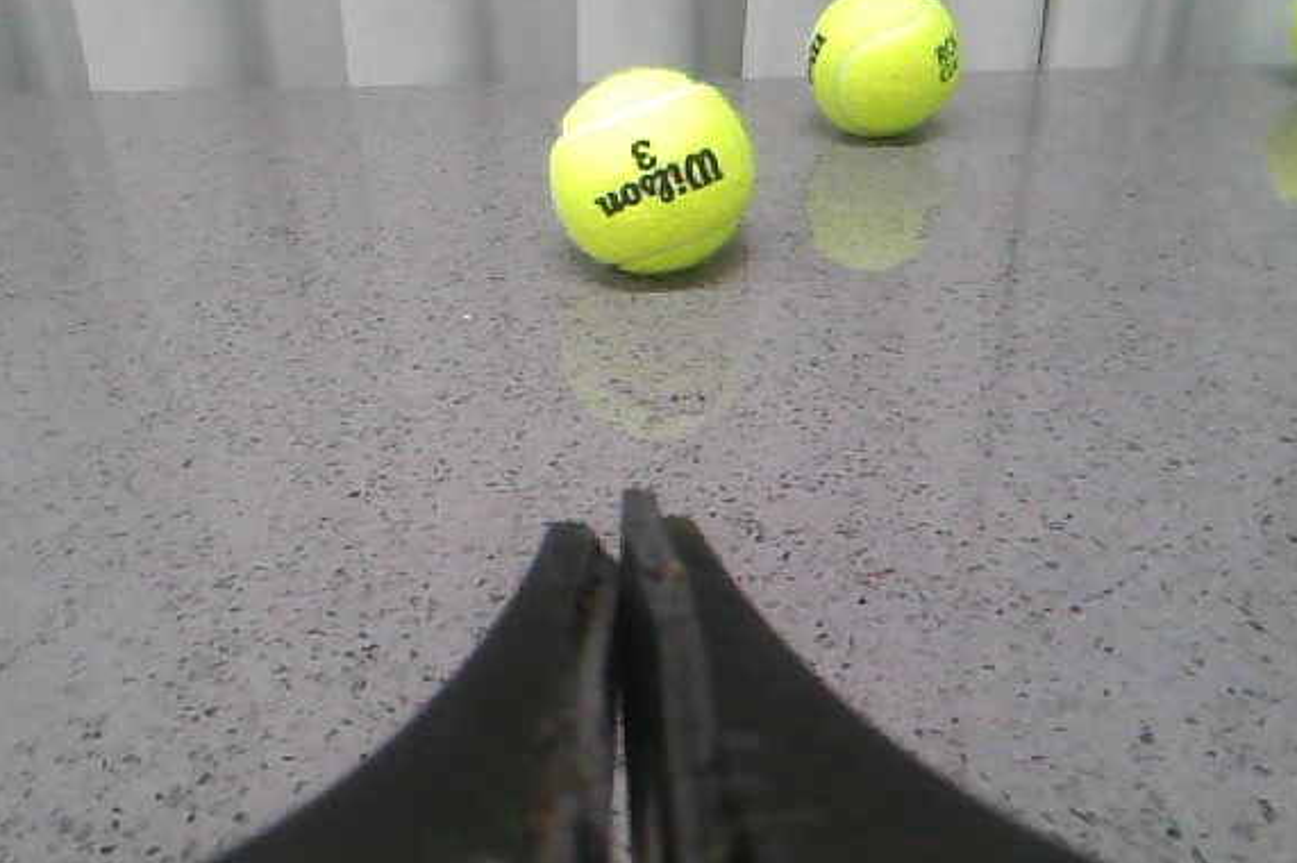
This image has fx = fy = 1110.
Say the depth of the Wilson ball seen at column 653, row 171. It's roughly 359 millimetres from the lens.
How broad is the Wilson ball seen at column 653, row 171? Approximately 69 millimetres.
